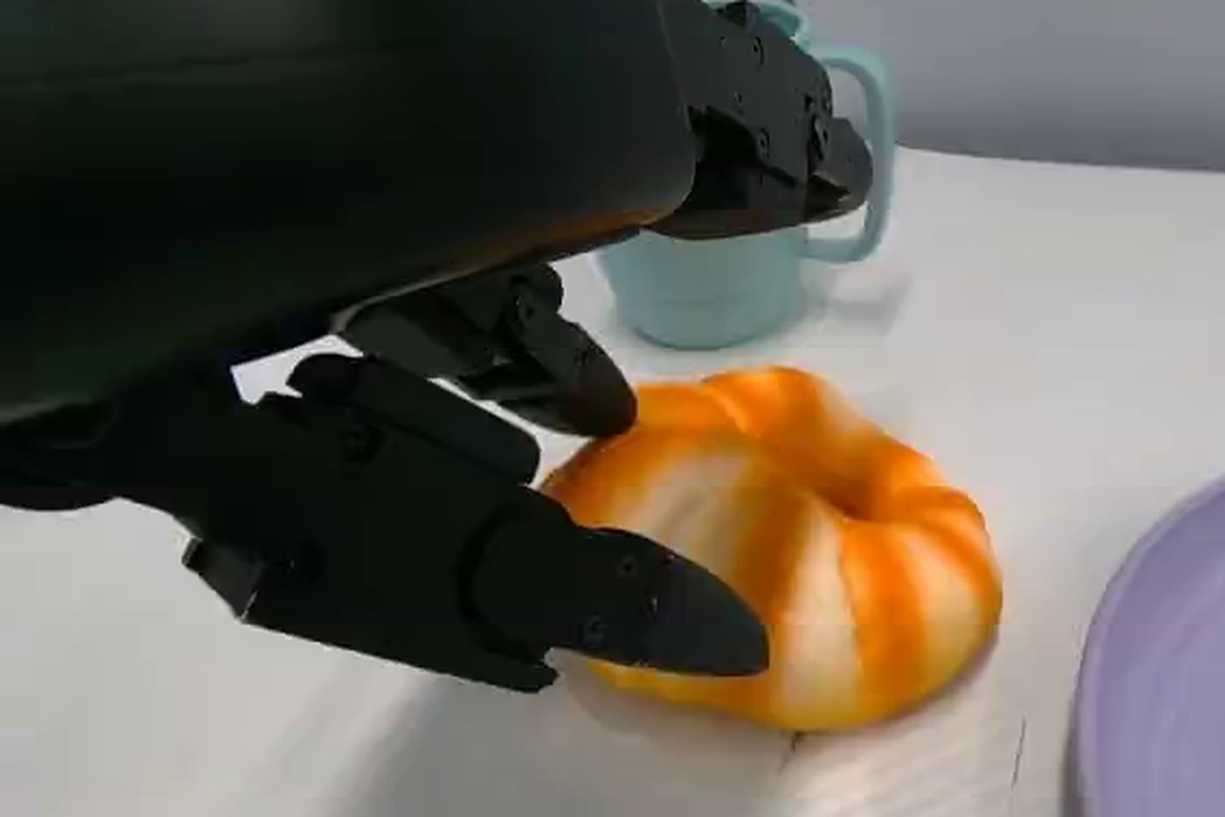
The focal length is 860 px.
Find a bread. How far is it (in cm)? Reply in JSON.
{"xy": [800, 545], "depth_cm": 17.1}
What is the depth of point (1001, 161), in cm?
40.4
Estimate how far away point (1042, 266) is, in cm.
32.6
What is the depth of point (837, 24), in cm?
42.7
